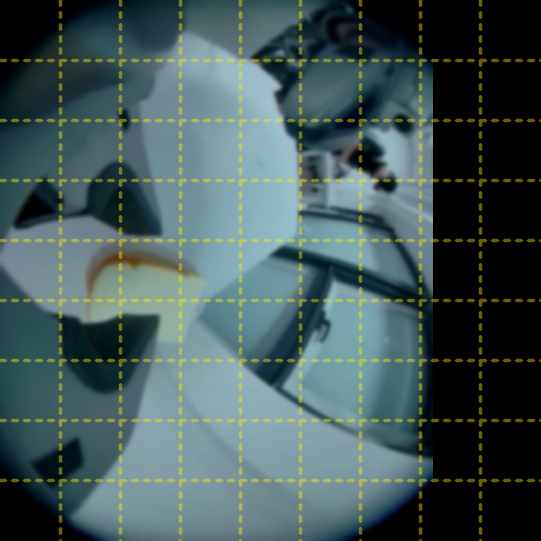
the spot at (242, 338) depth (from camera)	563 millimetres.
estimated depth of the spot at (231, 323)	649 millimetres.
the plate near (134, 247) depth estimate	137 millimetres.
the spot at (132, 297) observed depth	141 millimetres.
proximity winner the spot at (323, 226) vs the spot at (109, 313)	The spot at (109, 313).
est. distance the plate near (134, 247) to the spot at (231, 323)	625 millimetres.
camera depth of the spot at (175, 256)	177 millimetres.
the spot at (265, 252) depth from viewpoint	336 millimetres.
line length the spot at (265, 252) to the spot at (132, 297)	320 millimetres.
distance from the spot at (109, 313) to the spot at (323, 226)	2210 millimetres.
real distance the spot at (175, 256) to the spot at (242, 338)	549 millimetres.
